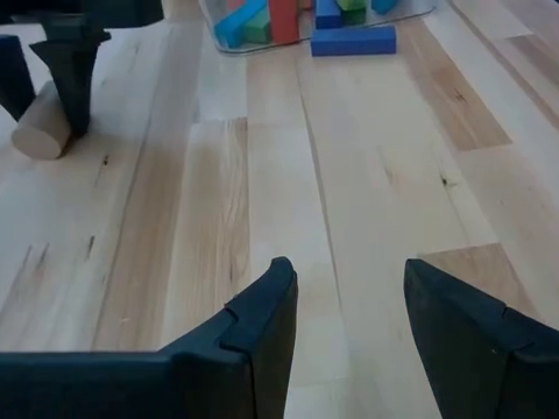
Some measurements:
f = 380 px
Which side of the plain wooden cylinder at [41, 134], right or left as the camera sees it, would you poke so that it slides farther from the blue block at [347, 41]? Right.
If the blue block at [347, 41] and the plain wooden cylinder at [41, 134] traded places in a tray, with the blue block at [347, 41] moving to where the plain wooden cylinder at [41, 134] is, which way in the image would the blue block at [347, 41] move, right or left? Left.
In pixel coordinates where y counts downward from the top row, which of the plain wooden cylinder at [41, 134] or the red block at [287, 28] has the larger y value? The plain wooden cylinder.
